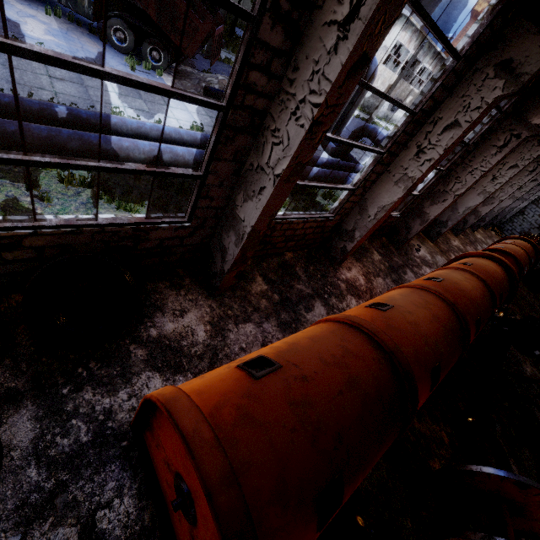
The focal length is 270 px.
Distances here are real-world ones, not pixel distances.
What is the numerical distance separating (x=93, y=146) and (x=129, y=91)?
677cm

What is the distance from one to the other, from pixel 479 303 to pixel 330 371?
5.86 meters

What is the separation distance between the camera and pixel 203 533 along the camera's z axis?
2.46 metres

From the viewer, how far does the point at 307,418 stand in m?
2.74

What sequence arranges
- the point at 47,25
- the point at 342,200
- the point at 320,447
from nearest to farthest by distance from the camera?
the point at 320,447 → the point at 342,200 → the point at 47,25

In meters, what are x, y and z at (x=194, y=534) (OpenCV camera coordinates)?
(-0.75, 2.62, 2.67)

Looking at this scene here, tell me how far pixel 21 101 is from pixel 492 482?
11.4m

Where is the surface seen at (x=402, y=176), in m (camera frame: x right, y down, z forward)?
(3.40, -2.39, 6.91)

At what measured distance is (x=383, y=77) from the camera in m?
35.4

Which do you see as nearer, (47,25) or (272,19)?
(272,19)

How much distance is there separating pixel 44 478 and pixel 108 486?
2.39ft

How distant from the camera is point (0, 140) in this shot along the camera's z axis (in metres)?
5.13

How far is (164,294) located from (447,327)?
5.61m

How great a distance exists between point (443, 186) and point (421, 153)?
469 cm

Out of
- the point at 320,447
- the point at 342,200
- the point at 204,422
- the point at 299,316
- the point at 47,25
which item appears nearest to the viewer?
the point at 204,422

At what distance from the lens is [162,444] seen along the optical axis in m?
3.06

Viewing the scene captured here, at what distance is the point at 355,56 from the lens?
2986 millimetres

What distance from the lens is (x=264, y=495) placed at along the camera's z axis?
2.20 m

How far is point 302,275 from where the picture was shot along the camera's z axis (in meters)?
7.83

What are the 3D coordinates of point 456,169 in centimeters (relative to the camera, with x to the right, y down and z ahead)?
(678, -367, 984)

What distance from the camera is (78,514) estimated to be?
10.4ft

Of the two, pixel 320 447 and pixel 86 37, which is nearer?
pixel 320 447

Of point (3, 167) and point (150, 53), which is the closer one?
point (3, 167)
